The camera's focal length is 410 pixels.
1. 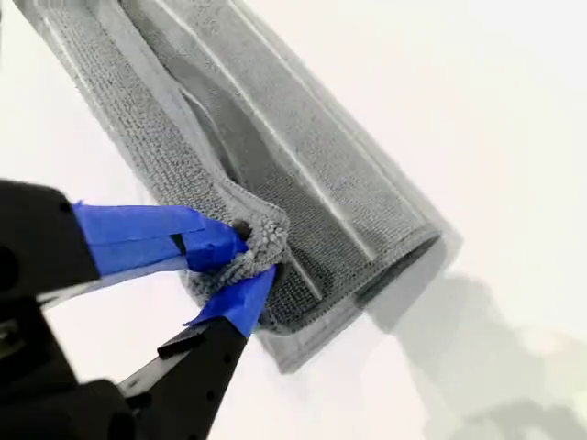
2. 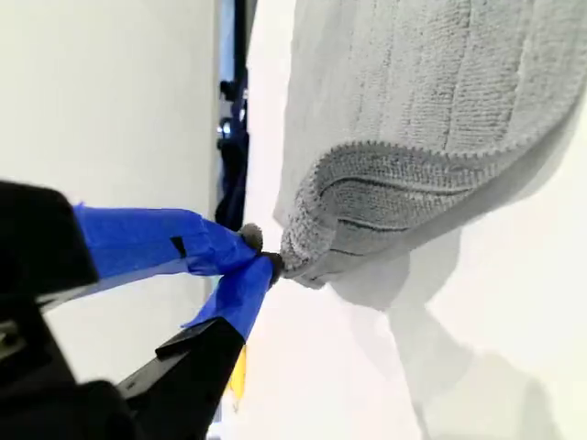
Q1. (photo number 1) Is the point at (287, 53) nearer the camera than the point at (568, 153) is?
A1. no

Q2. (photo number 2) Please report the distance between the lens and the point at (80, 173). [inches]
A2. about 23.9 in

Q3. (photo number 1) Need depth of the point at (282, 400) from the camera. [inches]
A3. about 9.9 in

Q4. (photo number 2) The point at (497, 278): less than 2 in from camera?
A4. no

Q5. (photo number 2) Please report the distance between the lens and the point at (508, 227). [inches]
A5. about 4.3 in

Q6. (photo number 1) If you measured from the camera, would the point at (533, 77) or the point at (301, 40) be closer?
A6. the point at (533, 77)

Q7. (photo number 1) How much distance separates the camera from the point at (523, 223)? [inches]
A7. about 6.2 in

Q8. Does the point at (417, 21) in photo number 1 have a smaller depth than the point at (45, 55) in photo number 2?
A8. yes

